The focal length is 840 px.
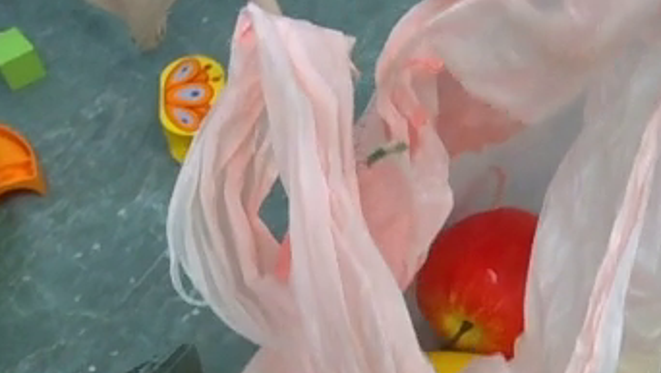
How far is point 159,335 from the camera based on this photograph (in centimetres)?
46.3

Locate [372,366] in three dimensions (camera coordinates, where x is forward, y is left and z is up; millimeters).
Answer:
(194, -10, -42)

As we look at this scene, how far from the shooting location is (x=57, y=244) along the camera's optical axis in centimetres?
50.3

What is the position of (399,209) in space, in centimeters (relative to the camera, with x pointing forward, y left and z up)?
(27.9, -2.3, -0.8)

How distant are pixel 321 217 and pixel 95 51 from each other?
43.3cm

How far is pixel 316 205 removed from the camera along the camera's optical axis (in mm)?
201

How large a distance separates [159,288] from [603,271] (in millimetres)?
316

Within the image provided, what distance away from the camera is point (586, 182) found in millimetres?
236

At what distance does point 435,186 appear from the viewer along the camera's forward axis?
27.8 cm

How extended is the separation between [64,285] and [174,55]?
0.182 meters

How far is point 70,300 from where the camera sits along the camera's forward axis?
1.575 feet

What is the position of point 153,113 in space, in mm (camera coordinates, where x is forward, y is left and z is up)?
(560, 110, 45)

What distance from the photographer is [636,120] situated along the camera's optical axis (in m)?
0.226

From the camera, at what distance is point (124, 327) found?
46.8cm

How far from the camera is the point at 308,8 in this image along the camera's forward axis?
0.611 m

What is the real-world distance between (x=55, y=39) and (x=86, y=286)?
200 millimetres
